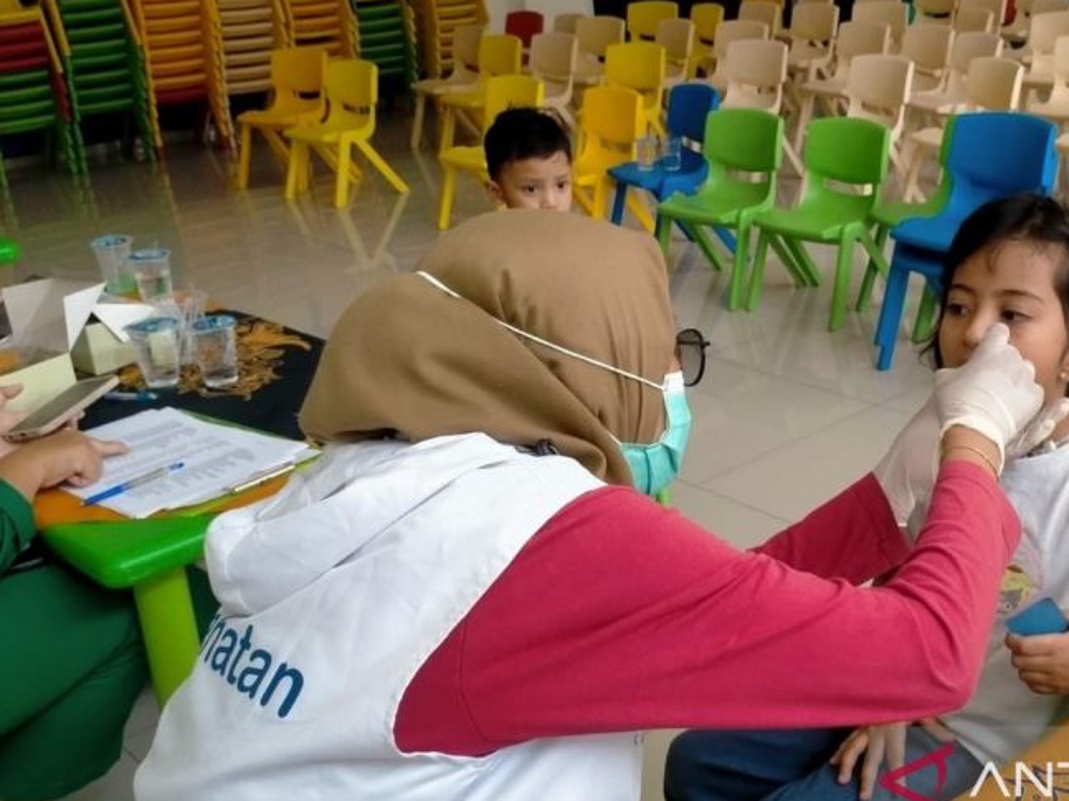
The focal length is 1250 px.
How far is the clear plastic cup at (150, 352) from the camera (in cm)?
236.1
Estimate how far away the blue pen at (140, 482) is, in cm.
190.8
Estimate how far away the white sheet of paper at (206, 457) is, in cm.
199.2
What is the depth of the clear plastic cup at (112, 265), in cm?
288.9
